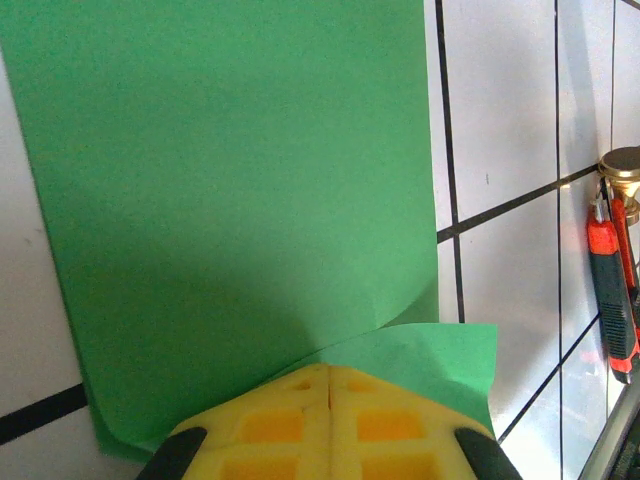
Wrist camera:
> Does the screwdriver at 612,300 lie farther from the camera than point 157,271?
Yep.
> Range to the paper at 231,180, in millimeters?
77
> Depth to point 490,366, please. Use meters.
0.113
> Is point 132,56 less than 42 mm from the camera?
Nope.
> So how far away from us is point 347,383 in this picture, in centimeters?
8.1
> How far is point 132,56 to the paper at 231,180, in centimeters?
2.6
